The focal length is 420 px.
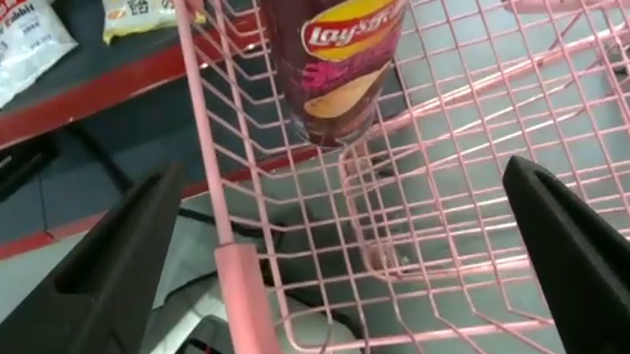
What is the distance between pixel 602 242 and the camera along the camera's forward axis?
0.09 metres

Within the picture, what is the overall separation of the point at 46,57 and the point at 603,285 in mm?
619

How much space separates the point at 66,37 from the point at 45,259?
78.3 cm

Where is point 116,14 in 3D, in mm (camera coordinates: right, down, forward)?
(-234, -191, 500)

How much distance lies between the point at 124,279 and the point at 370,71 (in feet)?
0.58

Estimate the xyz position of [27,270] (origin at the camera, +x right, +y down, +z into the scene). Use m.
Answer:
(-0.754, 0.247, 1.098)

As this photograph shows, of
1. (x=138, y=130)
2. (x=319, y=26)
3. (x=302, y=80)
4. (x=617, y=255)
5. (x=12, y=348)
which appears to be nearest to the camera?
(x=12, y=348)

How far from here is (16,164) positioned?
1.01m

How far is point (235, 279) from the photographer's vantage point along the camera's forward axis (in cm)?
20.9

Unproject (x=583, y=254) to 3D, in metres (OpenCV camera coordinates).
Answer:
(0.053, 0.015, 0.084)

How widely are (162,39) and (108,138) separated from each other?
0.56 metres

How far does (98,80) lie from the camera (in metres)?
0.53

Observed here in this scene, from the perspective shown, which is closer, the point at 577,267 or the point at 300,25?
the point at 577,267

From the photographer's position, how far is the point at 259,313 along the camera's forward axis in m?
0.21

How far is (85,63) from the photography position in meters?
0.53

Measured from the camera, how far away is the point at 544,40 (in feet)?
2.73

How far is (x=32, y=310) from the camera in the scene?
0.235 feet

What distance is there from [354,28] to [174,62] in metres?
0.41

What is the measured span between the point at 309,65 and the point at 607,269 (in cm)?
14.7

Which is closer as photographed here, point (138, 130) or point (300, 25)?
point (300, 25)

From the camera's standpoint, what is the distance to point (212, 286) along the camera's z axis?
758 mm

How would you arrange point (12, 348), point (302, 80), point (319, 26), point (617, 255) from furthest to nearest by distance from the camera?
1. point (302, 80)
2. point (319, 26)
3. point (617, 255)
4. point (12, 348)

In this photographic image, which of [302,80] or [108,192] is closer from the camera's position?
[302,80]
